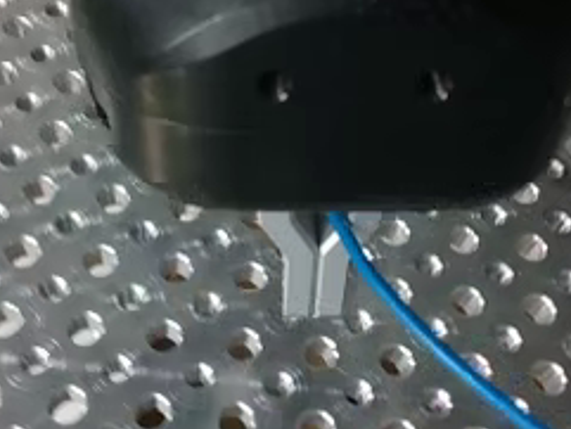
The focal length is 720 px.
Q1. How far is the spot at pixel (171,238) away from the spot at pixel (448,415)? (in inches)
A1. roughly 3.4 inches

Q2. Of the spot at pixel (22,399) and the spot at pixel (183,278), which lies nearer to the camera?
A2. That's the spot at pixel (22,399).

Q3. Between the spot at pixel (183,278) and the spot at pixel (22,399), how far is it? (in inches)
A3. I get 2.0 inches.

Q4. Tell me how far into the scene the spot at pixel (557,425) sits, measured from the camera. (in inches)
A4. It's about 7.2 inches away.

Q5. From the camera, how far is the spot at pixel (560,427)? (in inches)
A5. About 7.2 inches.

